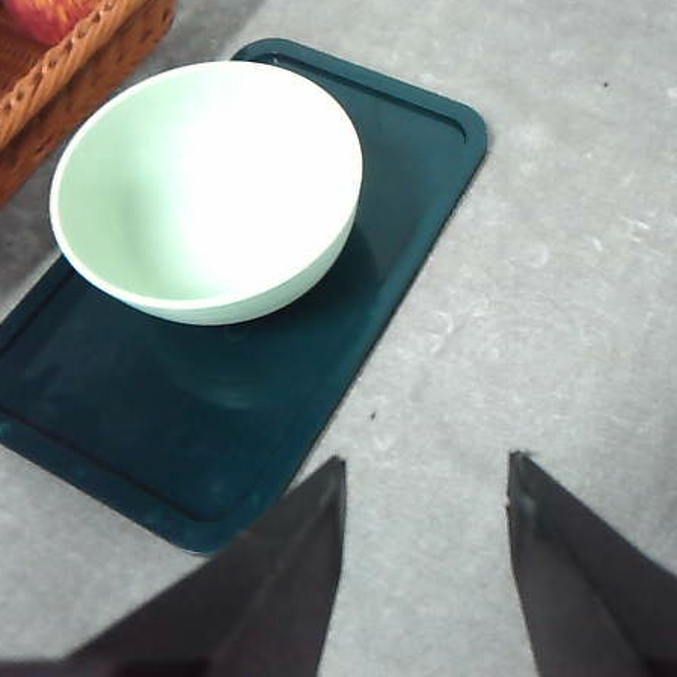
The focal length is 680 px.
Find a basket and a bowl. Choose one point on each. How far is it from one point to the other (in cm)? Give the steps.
Basket: pixel (38, 89), depth ≈ 32.4 cm
Bowl: pixel (205, 190), depth ≈ 35.1 cm
Difference in the image plane ≈ 8.2 cm
Depth difference = 35.1 - 32.4 = 2.7 cm
Total distance = √(difference in the image plane² + depth difference²) = √(8.2² + 2.7²) = 8.6 cm
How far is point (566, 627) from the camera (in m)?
0.088
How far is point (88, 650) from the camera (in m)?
0.069
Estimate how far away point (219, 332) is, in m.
0.330
